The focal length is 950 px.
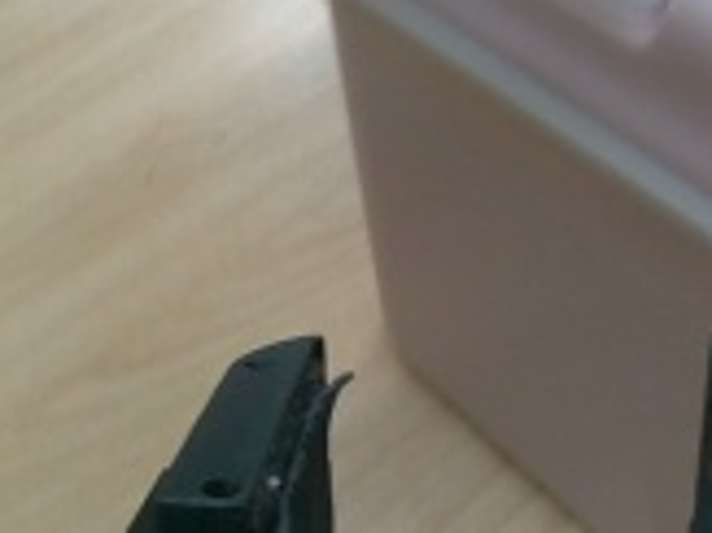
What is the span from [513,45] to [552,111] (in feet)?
0.039

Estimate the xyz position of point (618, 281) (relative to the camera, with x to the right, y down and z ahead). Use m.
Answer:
(0.046, 0.003, 0.163)

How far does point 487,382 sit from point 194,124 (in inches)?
6.23

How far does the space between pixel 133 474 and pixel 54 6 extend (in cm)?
20.7

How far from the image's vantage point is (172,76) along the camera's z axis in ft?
1.150

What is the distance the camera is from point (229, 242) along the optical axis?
301 millimetres

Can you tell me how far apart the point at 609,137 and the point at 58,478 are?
0.586 ft

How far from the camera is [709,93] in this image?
0.423 ft

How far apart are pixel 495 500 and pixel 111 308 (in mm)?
129

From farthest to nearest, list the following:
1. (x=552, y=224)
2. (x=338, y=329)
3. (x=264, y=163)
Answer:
(x=264, y=163) > (x=338, y=329) > (x=552, y=224)

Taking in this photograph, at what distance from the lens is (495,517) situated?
0.772 feet

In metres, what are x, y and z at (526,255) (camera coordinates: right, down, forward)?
(0.033, -0.002, 0.182)

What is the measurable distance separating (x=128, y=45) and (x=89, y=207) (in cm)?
7.8

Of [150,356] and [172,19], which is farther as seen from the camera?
[172,19]

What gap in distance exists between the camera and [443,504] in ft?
0.785

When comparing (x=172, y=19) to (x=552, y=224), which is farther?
(x=172, y=19)

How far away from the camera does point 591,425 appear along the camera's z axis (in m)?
0.198

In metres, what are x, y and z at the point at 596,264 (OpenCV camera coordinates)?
(0.043, 0.000, 0.166)

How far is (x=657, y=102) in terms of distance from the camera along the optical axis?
13.5cm

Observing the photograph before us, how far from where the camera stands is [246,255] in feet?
0.974

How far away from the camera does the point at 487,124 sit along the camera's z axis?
16.8 cm

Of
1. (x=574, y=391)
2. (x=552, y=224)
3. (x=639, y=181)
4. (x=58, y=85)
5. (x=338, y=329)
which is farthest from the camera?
(x=58, y=85)

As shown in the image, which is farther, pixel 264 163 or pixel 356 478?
pixel 264 163
